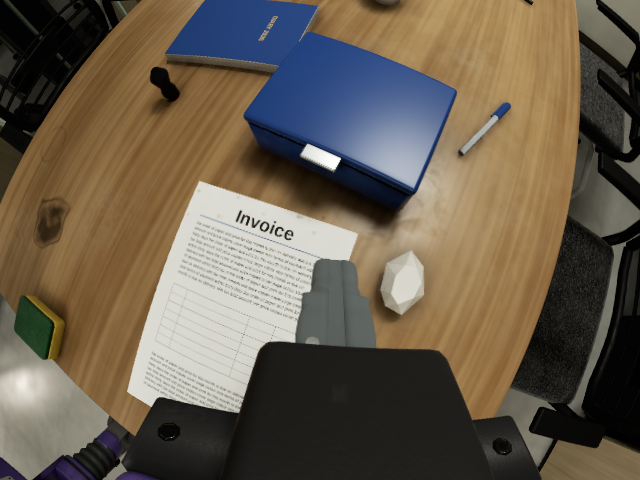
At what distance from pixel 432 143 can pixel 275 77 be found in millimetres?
187

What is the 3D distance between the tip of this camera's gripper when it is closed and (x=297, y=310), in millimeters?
193

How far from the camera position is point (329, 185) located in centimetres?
37.4

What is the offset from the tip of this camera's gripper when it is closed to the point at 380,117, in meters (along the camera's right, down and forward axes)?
(0.055, -0.145, 0.141)

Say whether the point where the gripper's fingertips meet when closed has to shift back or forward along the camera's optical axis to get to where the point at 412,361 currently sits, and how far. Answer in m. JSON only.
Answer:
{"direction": "back", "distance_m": 0.122}

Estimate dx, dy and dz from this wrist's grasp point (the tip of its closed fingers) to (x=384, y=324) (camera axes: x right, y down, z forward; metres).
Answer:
(0.065, 0.077, 0.174)

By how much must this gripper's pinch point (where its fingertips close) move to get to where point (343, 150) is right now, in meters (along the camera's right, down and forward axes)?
(0.016, -0.106, 0.134)

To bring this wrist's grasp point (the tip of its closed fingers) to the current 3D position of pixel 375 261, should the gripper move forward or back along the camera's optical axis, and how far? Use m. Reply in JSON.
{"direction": "forward", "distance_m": 0.188}

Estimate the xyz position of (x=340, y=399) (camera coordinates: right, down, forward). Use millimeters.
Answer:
(3, 21, 38)

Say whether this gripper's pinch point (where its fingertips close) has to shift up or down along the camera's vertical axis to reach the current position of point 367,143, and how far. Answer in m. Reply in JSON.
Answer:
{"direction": "up", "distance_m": 0.114}

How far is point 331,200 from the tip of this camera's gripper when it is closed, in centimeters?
21.3

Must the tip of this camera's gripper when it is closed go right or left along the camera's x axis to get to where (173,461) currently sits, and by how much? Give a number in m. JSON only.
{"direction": "left", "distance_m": 0.034}

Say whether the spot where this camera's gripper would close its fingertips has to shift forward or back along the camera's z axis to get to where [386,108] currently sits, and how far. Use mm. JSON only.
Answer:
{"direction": "forward", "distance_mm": 143}

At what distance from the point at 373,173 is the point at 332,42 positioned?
180 millimetres

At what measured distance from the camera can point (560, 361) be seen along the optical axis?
1.792 feet

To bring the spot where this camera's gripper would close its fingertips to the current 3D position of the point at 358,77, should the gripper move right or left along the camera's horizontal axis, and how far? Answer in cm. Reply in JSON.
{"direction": "right", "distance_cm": 3.5}

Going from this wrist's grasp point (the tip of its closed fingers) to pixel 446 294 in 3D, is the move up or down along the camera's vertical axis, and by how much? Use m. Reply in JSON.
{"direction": "down", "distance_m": 0.045}

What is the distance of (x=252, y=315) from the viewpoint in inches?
13.66

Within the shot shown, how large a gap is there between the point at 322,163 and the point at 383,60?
0.154 meters

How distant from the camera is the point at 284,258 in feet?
1.175
